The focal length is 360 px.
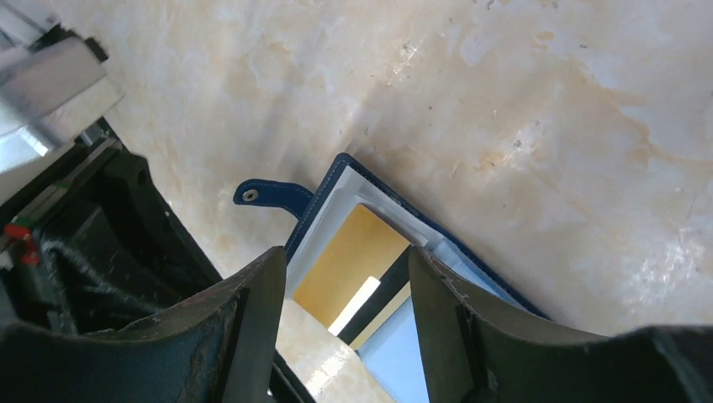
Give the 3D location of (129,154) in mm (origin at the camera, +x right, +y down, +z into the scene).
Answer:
(-109, -24, 174)

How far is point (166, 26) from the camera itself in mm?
301

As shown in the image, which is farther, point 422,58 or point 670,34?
point 422,58

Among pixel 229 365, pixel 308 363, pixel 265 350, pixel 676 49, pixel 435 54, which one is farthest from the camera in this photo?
pixel 308 363

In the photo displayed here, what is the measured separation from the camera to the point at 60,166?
155 mm

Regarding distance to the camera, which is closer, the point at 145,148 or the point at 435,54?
the point at 435,54

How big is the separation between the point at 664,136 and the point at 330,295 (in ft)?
0.590

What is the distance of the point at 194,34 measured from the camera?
0.283 meters

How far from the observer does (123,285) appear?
0.524 ft

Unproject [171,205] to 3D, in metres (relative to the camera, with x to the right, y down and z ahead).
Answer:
(-0.168, 0.001, 0.329)

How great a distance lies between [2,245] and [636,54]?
0.252m

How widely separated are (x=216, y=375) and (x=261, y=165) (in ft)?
0.669

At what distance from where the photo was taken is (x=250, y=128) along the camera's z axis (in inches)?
10.36

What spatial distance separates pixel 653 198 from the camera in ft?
0.483

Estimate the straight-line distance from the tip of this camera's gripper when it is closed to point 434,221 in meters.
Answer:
0.068

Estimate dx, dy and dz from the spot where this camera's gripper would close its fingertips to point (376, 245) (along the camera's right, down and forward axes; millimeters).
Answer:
(15, 2, 50)

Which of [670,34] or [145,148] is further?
[145,148]

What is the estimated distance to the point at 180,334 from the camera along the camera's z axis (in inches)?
2.50

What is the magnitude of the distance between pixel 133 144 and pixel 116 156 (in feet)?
0.699

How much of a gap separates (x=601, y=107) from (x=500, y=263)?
8.3cm

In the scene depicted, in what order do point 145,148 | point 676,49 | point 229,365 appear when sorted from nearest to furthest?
1. point 229,365
2. point 676,49
3. point 145,148

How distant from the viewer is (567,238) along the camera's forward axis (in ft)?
0.543

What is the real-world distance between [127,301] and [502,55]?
0.208 m

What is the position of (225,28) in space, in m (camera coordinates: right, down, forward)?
(-0.096, -0.129, 0.264)

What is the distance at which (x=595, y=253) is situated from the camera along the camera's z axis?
0.160 m

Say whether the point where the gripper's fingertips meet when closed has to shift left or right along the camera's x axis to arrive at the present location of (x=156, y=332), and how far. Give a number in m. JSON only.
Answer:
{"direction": "left", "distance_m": 0.033}

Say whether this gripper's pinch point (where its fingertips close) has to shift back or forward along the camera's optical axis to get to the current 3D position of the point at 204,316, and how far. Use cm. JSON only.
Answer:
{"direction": "back", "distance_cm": 7.2}
